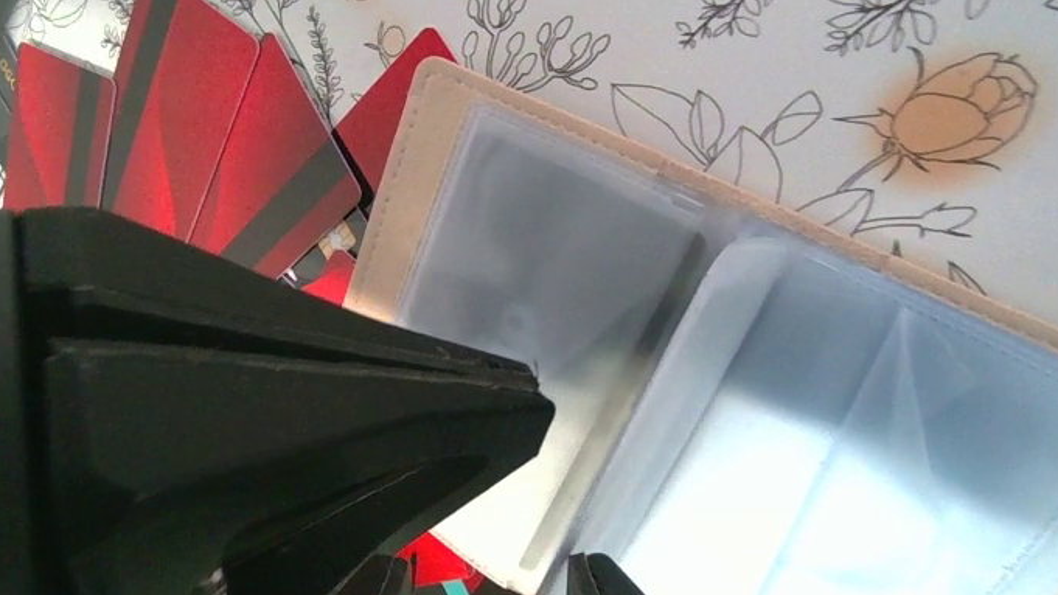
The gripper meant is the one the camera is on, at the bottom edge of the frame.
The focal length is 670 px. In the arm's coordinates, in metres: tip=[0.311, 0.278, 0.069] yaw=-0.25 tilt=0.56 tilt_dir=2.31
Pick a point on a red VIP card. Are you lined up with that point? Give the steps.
Red VIP card: at (187, 52)
Where the gripper would land: (588, 506)
Offset right in the image ≈ -0.129 m
Offset up in the image ≈ 0.106 m
Image right, in the arm's axes = (cos(yaw), sin(yaw)) = (cos(-0.25), sin(-0.25)) = (0.969, -0.247)
Image up, in the arm's axes = (-sin(yaw), cos(yaw)) = (0.247, 0.969)
Move = offset right × image right + offset up × image up = -0.129 × (0.969, -0.247) + 0.106 × (0.247, 0.969) = (-0.099, 0.135) m
Goal = tip + move = (0.311, 0.278) + (-0.099, 0.135) = (0.212, 0.413) m
Distance to move = √((-0.099)² + 0.135²) = 0.167 m
Lined up (within 0.02 m)? 0.167 ≥ 0.02, so no
